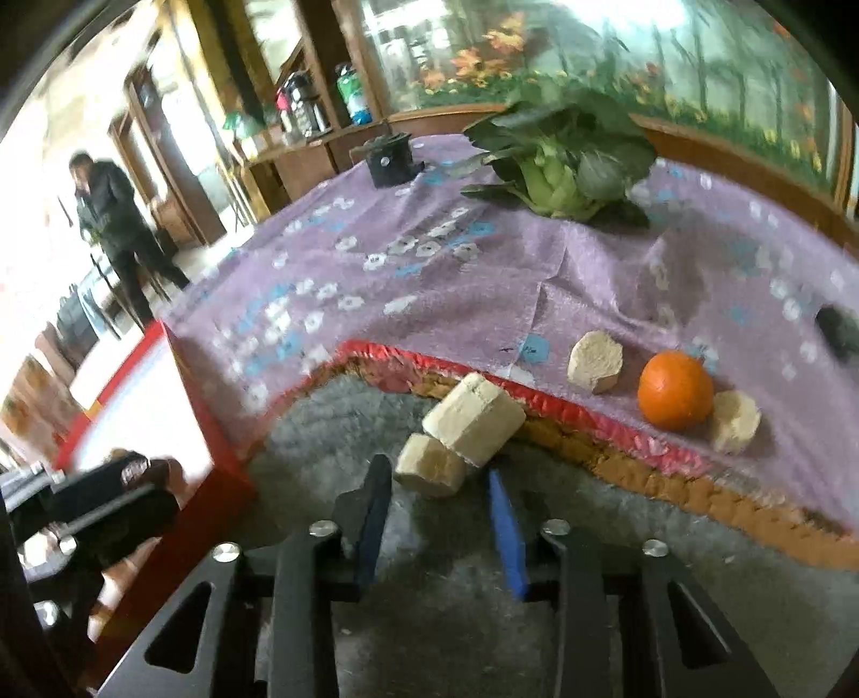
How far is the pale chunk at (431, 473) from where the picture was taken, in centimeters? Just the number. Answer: 10.7
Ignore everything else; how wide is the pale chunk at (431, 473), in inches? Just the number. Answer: 0.9
